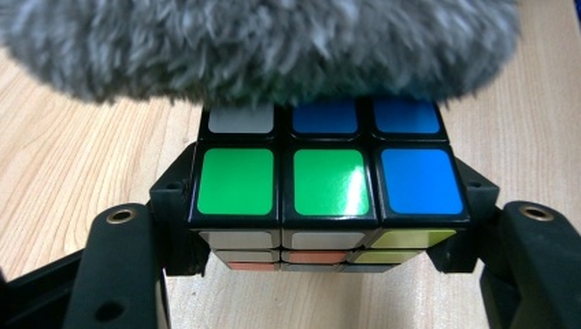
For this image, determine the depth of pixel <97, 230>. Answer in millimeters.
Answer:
Pixel <97, 230> sits about 66 mm away.
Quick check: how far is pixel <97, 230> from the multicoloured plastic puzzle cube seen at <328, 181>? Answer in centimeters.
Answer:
Just about 5.3 cm.
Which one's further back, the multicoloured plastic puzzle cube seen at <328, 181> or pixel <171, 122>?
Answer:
Pixel <171, 122> sits farther back.
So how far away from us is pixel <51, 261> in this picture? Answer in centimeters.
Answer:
About 16.9 cm from the camera.
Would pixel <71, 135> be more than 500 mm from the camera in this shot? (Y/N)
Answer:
N.
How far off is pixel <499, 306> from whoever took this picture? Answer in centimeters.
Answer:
That's 6.3 cm.
